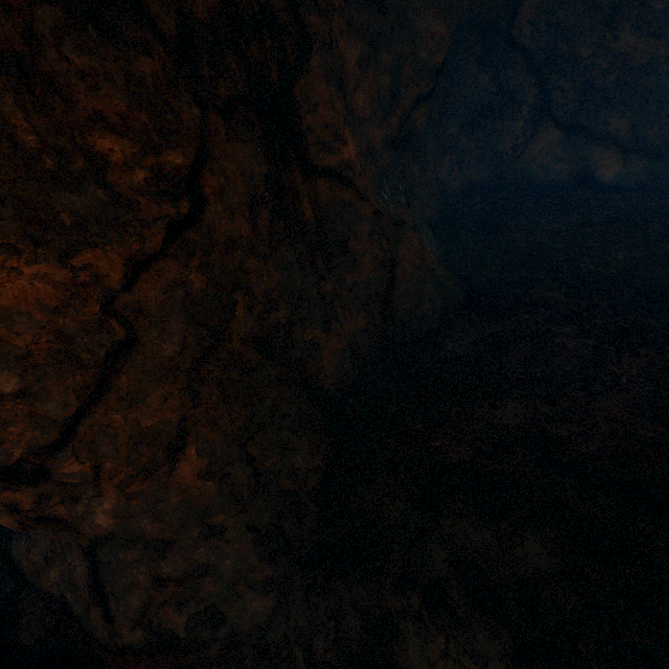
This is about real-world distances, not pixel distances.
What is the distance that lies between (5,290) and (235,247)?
1.27 m

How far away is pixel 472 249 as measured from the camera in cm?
590

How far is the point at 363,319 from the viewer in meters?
4.07

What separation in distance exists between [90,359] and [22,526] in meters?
1.07

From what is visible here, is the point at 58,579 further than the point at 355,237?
No

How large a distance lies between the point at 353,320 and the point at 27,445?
2.80 metres

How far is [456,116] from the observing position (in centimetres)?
779

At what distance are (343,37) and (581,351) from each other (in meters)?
3.73

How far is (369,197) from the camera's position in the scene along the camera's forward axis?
4062mm

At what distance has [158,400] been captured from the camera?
79.0 inches

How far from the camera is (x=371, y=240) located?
13.3 feet

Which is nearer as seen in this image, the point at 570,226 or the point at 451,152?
the point at 570,226

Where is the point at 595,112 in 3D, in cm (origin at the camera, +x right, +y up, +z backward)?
(476, 406, -716)

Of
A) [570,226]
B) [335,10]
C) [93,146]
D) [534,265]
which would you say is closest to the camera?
[93,146]

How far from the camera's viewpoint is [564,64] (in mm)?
6789

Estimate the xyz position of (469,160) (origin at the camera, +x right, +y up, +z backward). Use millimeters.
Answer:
(2866, 3682, -8241)

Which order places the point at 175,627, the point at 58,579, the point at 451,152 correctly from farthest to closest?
1. the point at 451,152
2. the point at 58,579
3. the point at 175,627

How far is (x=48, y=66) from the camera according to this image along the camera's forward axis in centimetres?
162

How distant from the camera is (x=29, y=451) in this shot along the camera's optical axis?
177 centimetres

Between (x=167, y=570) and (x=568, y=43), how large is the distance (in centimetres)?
905

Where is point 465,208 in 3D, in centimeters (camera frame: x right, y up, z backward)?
(247, 238, -735)

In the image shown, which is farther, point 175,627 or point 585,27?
point 585,27

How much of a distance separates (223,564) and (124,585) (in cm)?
55
